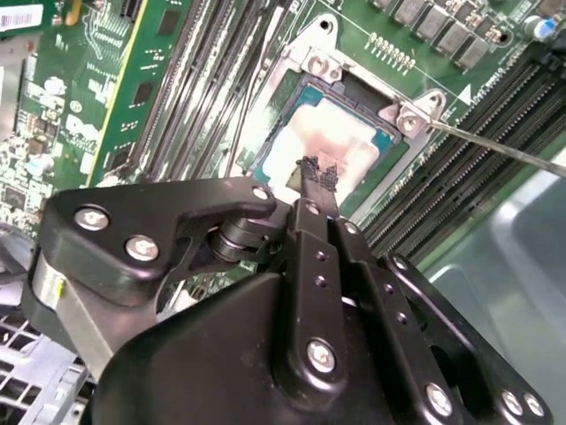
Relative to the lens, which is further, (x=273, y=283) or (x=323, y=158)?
(x=323, y=158)

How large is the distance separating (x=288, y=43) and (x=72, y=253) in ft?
0.379

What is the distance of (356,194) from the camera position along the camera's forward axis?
0.175 m

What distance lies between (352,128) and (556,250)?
9.8 cm

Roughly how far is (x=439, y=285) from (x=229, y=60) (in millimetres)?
155

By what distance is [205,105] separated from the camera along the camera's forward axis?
15.6 centimetres

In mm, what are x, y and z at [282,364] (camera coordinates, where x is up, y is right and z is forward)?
(-27, 0, 61)

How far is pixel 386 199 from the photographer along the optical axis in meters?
0.177

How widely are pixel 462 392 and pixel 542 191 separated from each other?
119mm

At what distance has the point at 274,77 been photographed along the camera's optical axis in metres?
0.149

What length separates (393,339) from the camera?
0.250 feet

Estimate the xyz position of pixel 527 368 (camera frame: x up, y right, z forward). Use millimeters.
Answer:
(-59, 91, 129)

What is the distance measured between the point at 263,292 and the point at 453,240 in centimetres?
14.2

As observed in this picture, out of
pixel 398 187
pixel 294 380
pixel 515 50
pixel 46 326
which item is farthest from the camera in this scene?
pixel 398 187

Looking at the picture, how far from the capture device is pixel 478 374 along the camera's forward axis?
8.7 cm

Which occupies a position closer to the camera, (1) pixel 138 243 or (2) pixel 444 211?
(1) pixel 138 243

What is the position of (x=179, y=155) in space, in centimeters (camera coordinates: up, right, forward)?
(2.7, -5.0, 17.1)

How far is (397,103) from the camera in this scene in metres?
0.148

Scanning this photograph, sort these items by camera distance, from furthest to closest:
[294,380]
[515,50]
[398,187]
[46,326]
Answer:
[398,187], [515,50], [46,326], [294,380]

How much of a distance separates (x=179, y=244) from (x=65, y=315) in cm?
3.2

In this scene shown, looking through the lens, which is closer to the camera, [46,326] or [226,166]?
[46,326]

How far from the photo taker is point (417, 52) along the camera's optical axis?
0.140 meters

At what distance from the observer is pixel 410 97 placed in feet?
0.492
